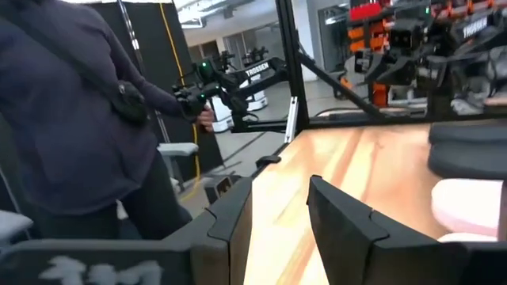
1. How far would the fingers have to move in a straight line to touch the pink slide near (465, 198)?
The pink slide near (465, 198) is 9.8 in away.
